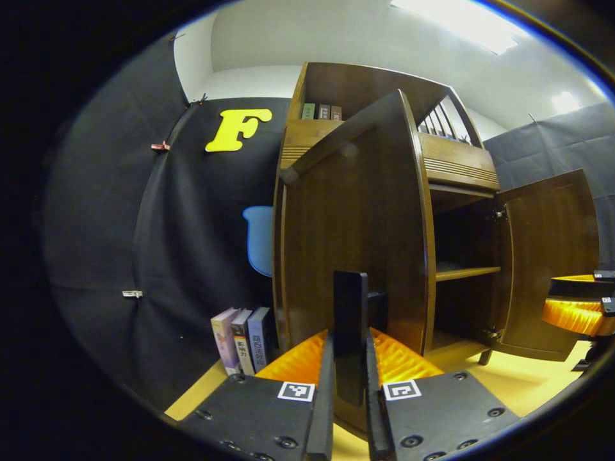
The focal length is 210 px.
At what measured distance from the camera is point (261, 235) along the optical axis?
31.81 inches

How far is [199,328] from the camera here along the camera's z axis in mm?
712

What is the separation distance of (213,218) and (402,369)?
0.84m

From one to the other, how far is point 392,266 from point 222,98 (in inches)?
49.58

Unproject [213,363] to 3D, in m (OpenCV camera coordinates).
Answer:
(-0.483, 0.687, 0.689)

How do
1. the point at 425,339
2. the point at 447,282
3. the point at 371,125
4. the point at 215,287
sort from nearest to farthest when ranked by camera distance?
the point at 425,339, the point at 371,125, the point at 447,282, the point at 215,287

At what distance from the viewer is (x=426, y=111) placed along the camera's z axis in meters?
0.67

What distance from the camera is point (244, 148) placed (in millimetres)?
830

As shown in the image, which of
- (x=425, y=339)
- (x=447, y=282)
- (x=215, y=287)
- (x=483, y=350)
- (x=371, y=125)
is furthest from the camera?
(x=215, y=287)

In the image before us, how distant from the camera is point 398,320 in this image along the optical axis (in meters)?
0.12

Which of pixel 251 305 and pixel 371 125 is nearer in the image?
pixel 371 125

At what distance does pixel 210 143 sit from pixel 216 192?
29.0cm

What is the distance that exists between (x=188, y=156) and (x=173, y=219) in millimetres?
334

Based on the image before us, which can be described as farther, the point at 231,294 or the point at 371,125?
the point at 231,294

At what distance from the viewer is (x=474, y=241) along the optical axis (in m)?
0.47

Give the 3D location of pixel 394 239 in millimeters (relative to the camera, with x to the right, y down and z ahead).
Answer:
(61, 7, 134)

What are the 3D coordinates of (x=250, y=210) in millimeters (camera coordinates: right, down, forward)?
(-235, -89, 810)

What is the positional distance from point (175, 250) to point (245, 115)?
0.78 metres

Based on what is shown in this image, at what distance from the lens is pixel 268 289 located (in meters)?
0.78

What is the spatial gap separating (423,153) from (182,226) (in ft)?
2.95

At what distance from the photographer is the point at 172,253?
73.7cm

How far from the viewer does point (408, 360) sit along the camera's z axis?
7.4 centimetres

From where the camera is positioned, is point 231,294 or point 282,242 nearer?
point 282,242
